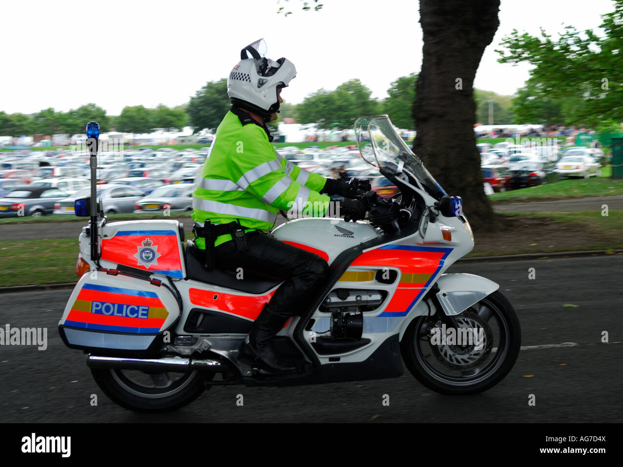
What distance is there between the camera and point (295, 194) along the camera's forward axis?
13.5 ft

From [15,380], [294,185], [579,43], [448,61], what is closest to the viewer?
[294,185]

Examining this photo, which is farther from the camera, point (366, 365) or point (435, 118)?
point (435, 118)

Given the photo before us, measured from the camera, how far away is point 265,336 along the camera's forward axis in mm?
4239

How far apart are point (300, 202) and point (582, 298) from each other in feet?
14.9

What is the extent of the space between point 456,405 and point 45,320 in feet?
15.5

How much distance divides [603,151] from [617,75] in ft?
42.9

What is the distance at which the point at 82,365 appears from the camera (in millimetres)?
5627

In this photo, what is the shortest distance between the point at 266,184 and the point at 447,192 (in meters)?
8.69

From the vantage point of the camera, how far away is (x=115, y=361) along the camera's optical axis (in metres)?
4.23

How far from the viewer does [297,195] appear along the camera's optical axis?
4114 millimetres

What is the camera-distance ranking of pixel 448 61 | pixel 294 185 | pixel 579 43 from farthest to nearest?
pixel 579 43, pixel 448 61, pixel 294 185

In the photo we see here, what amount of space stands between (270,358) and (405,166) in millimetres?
1530

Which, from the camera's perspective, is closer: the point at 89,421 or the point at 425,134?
the point at 89,421

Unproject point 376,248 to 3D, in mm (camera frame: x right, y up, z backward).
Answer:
(421, -96, -4358)

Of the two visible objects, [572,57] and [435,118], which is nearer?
[435,118]

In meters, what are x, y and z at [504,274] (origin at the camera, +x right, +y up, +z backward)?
(2.59, -0.55, -9.02)

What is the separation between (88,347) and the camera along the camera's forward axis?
426 cm

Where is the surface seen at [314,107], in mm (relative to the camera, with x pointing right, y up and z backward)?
(356, 14118, -75499)

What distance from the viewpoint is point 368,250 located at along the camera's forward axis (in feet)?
14.2

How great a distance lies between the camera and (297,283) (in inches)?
165

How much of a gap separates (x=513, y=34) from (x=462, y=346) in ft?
61.9

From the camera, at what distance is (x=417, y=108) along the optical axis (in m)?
12.6
